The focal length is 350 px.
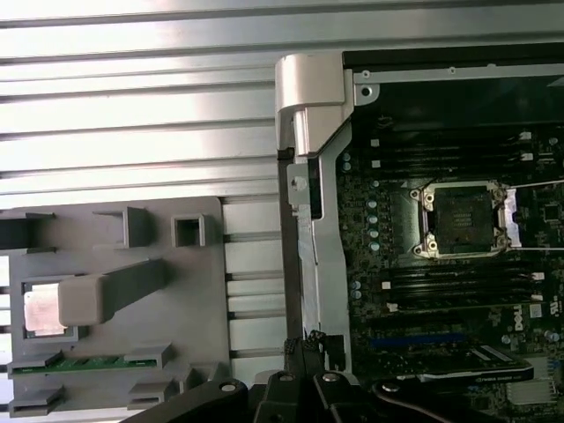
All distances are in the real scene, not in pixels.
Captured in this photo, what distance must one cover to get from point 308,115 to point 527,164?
0.27m

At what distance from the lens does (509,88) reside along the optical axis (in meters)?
0.22

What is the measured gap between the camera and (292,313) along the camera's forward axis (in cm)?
34.3

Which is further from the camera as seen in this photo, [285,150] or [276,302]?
[276,302]

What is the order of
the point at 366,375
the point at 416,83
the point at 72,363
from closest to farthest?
the point at 416,83
the point at 366,375
the point at 72,363

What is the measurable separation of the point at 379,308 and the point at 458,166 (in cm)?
16.1

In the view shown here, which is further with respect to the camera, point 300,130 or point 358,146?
point 358,146

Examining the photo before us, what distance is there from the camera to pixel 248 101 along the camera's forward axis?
36.5 centimetres

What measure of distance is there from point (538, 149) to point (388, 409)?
0.36 metres

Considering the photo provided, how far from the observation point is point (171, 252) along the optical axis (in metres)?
0.35

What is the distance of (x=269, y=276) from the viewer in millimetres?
361

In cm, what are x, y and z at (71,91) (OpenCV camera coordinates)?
(-22.1, -13.2, 36.5)

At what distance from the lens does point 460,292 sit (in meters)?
0.34

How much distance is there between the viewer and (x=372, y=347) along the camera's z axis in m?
0.33

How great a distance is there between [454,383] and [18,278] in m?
0.42

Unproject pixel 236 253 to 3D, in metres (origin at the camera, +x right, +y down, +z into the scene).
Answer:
(-0.046, 0.038, 0.361)

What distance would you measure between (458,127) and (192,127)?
269 mm

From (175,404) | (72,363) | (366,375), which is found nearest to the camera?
(175,404)

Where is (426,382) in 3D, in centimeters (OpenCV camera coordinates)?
(11.8, 13.5, 28.0)

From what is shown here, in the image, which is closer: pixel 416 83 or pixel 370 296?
pixel 416 83

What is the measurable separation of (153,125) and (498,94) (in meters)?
0.31

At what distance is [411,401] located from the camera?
0.334 ft

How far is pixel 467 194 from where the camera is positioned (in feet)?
1.13
